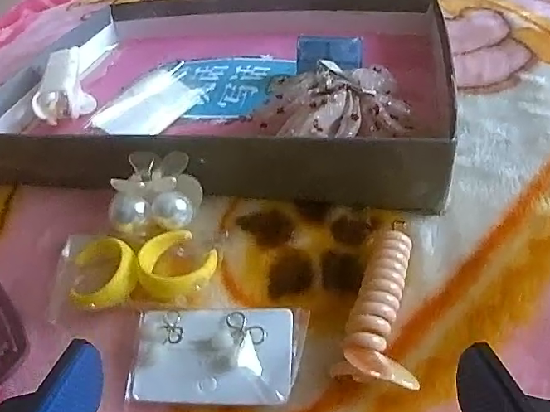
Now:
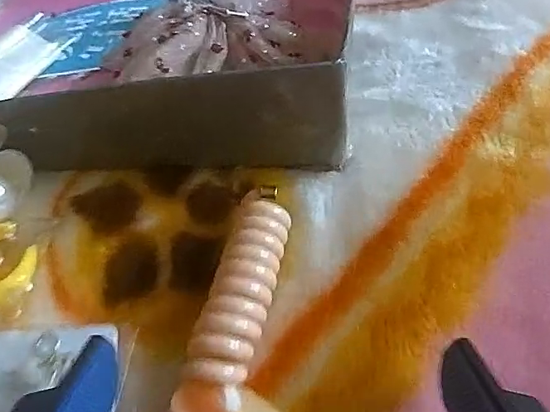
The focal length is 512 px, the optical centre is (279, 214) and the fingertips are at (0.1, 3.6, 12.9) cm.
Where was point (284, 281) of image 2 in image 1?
[407, 287]
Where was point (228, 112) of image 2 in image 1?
[371, 167]
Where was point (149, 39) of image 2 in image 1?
[301, 103]
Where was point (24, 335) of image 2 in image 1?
[212, 314]
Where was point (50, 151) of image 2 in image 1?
[212, 179]
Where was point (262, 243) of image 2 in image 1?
[396, 258]
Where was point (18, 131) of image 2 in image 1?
[192, 160]
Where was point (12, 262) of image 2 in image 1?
[199, 260]
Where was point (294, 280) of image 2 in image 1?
[412, 287]
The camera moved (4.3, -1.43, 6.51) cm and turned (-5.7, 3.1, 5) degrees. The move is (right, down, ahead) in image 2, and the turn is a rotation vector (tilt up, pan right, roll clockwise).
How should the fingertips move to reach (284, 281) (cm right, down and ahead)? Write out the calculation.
Same point in image 1: (407, 287)
Lens distortion: small
With the camera's turn undone = (407, 287) rotated by (5.7, -3.1, -5) degrees = (381, 225)
Parallax in x = 381 − 284 = 97 px
Pixels from centre = 381 − 279 = 102 px
Depth = (focal length × move right − pixels from centre × move ahead) / parallax = (512 × 4.3 − 102 × 6.51) / 97 = (2201.6 − 664.02) / 97 = 1537.58 / 97 = 15.9 cm
Right of the camera = (x − centre x) × depth / focal length = (284 − 279) × 15.9 / 512 = 0.2 cm
Down from the camera = (y − centre y) × depth / focal length = (281 − 214) × 15.9 / 512 = 2.1 cm
Offset = (right, down, depth) − fingertips = (0.2, 2.1, 15.9) − (0.1, 3.6, 12.9) = (0.1, -1.5, 3.0) cm
Between the fingers? no
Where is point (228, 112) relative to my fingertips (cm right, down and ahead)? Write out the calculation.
Same point in image 1: (371, 167)
Lens distortion: small
With the camera's turn undone = (371, 167) rotated by (5.7, -3.1, -5) degrees = (337, 109)
Parallax in x = 337 − 228 = 109 px
Pixels from centre = 337 − 279 = 58 px
Depth = (focal length × move right − pixels from centre × move ahead) / parallax = (512 × 4.3 − 58 × 6.51) / 109 = (2201.6 − 377.58) / 109 = 1824.02 / 109 = 16.7 cm
Right of the camera = (x − centre x) × depth / focal length = (228 − 279) × 16.7 / 512 = -1.7 cm
Down from the camera = (y − centre y) × depth / focal length = (112 − 214) × 16.7 / 512 = -3.3 cm
Offset = (right, down, depth) − fingertips = (-1.7, -3.3, 16.7) − (0.1, 3.6, 12.9) = (-1.8, -6.9, 3.8) cm
Between the fingers? no
